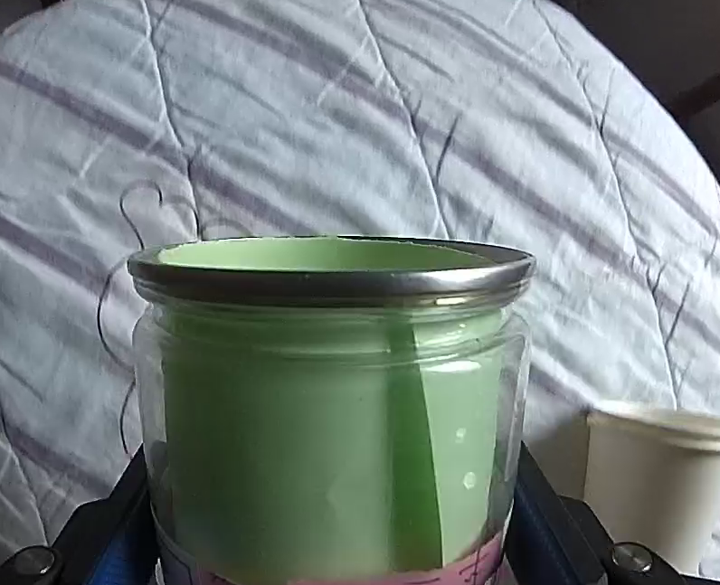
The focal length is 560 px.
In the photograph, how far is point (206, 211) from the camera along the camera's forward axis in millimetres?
211

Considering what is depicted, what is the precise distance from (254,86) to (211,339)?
0.581 ft

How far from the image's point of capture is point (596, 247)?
0.802 ft

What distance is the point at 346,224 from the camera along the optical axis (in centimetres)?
22.1

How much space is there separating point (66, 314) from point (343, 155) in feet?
0.419

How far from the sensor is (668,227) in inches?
10.11

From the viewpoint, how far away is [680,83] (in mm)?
642

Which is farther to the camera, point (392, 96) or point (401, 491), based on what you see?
point (392, 96)

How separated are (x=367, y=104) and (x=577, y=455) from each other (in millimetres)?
180

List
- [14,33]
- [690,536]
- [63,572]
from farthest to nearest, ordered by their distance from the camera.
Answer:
[14,33] > [690,536] > [63,572]

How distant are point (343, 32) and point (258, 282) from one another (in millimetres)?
200

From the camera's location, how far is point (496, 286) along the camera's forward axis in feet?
0.264

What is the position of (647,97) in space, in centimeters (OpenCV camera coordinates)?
(16.4, -11.1, 27.3)

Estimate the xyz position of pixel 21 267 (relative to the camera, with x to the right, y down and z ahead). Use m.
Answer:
(-0.133, -0.011, 0.191)

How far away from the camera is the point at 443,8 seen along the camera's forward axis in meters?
0.245

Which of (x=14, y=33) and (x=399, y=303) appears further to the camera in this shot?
(x=14, y=33)

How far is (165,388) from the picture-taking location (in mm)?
81
